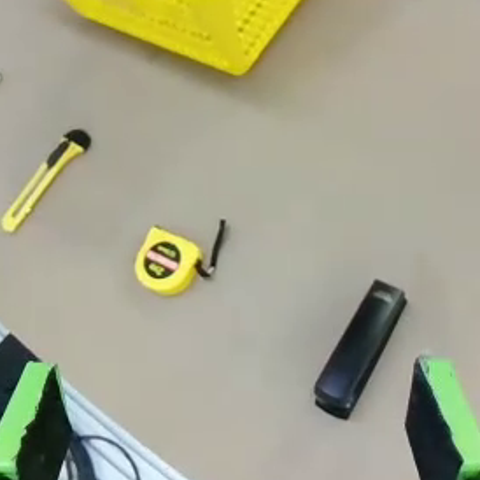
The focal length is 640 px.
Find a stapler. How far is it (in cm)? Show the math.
Location: (360, 349)
Edge pixels: (326, 411), (391, 286)
Apparent size = sqrt((391 - 326)^2 + (411 - 286)^2) = 141 px
True size: about 11.6 cm
Depth = focal length * true size / apparent size = 640 * 11.6 / 141 = 52.7 cm
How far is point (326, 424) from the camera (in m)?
0.51
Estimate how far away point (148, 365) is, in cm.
58.2
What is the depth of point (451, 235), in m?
0.56
